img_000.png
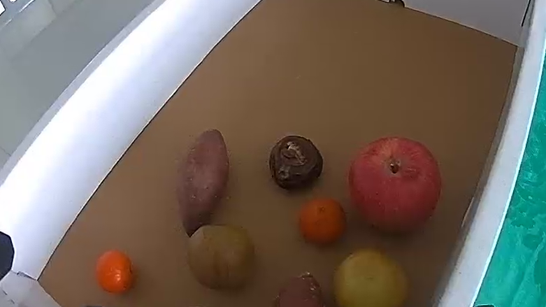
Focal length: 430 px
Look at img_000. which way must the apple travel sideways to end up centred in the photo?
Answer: Left.
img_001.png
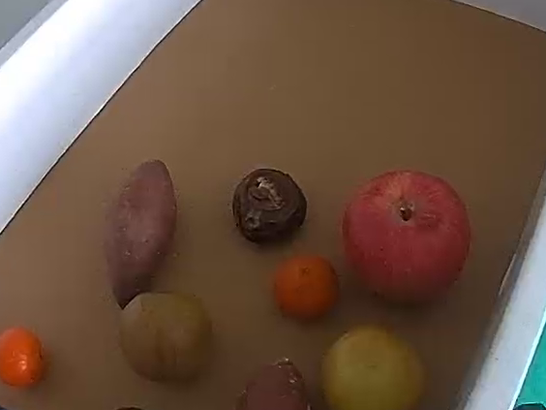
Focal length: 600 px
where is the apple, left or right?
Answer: Right.
